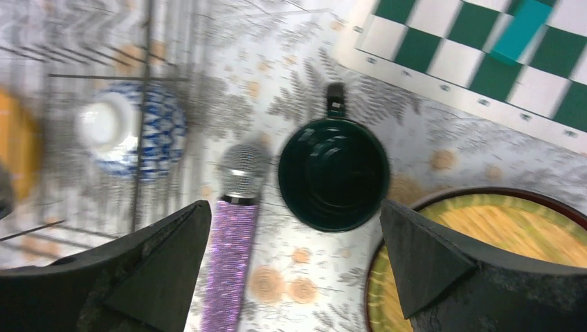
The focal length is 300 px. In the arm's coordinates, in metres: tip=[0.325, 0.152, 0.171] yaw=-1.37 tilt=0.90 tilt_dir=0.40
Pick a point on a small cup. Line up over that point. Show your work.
Small cup: pixel (109, 117)
Going straight down, the gripper lands at: (336, 187)
Gap right in the picture ~ -0.210 m
Gap up in the picture ~ 0.070 m
Picture right, in the arm's axes = (cos(yaw), sin(yaw)) = (cos(-1.37), sin(-1.37)) = (0.199, -0.980)
Picture up, in the arm's axes = (-sin(yaw), cos(yaw)) = (0.980, 0.199)
Move = gap right * picture right + gap up * picture up = -0.210 * (0.199, -0.980) + 0.070 * (0.980, 0.199) = (0.027, 0.220) m
New position = tip + move = (0.325, 0.152) + (0.027, 0.220) = (0.352, 0.372) m
Length of the move = sqrt(0.027**2 + 0.220**2) = 0.222 m
Lined up before moving (within 0.02 m)? 0.222 >= 0.02, so no
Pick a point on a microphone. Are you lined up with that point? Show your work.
Microphone: pixel (245, 158)
Going straight down, the gripper lands at: (336, 187)
Gap right in the picture ~ -0.084 m
Gap up in the picture ~ 0.029 m
Picture right, in the arm's axes = (cos(yaw), sin(yaw)) = (cos(-1.37), sin(-1.37)) = (0.199, -0.980)
Picture up, in the arm's axes = (-sin(yaw), cos(yaw)) = (0.980, 0.199)
Move = gap right * picture right + gap up * picture up = -0.084 * (0.199, -0.980) + 0.029 * (0.980, 0.199) = (0.012, 0.088) m
New position = tip + move = (0.325, 0.152) + (0.012, 0.088) = (0.337, 0.240) m
Length of the move = sqrt(0.012**2 + 0.088**2) = 0.089 m
Lined up (within 0.02 m)? 0.089 >= 0.02, so no
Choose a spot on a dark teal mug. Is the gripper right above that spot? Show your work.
Dark teal mug: pixel (333, 172)
Going straight down, the gripper lands at: (336, 187)
Gap right in the picture ~ -0.004 m
Gap up in the picture ~ 0.014 m
Picture right, in the arm's axes = (cos(yaw), sin(yaw)) = (cos(-1.37), sin(-1.37)) = (0.199, -0.980)
Picture up, in the arm's axes = (-sin(yaw), cos(yaw)) = (0.980, 0.199)
Move = gap right * picture right + gap up * picture up = -0.004 * (0.199, -0.980) + 0.014 * (0.980, 0.199) = (0.013, 0.007) m
New position = tip + move = (0.325, 0.152) + (0.013, 0.007) = (0.338, 0.159) m
Length of the move = sqrt(0.013**2 + 0.007**2) = 0.015 m
Lined up (within 0.02 m)? 0.015 < 0.02, so yes
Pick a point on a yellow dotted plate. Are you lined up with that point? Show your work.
Yellow dotted plate: pixel (514, 224)
Going straight down, the gripper lands at: (336, 187)
Gap right in the picture ~ 0.143 m
Gap up in the picture ~ -0.026 m
Picture right, in the arm's axes = (cos(yaw), sin(yaw)) = (cos(-1.37), sin(-1.37)) = (0.199, -0.980)
Picture up, in the arm's axes = (-sin(yaw), cos(yaw)) = (0.980, 0.199)
Move = gap right * picture right + gap up * picture up = 0.143 * (0.199, -0.980) + (-0.026) * (0.980, 0.199) = (0.003, -0.145) m
New position = tip + move = (0.325, 0.152) + (0.003, -0.145) = (0.328, 0.007) m
Length of the move = sqrt(0.003**2 + (-0.145)**2) = 0.145 m
Lined up (within 0.02 m)? 0.145 >= 0.02, so no
